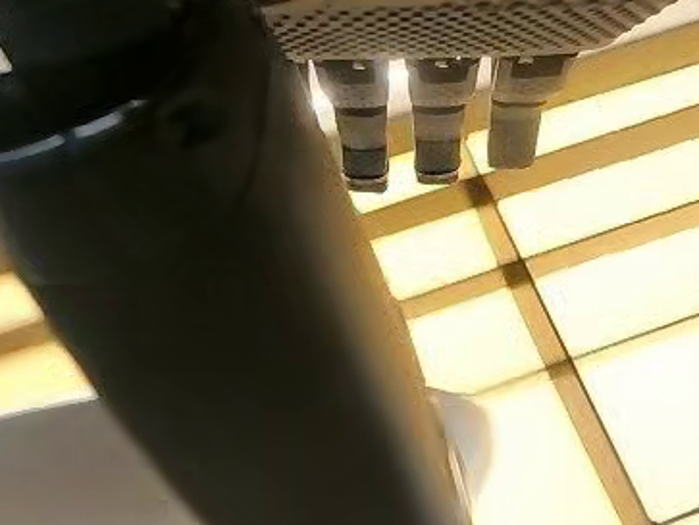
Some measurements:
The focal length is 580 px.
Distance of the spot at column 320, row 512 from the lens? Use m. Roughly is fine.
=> It's about 0.10 meters away.
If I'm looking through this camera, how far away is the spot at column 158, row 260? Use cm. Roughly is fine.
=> The camera is 7 centimeters from the spot at column 158, row 260.
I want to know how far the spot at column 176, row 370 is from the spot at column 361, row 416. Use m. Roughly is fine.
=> Best guess: 0.03 meters.
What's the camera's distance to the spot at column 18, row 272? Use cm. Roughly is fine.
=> The camera is 7 centimeters from the spot at column 18, row 272.
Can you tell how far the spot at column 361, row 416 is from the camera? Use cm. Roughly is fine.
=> Around 9 centimeters.
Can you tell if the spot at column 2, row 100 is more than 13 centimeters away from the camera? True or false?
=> false
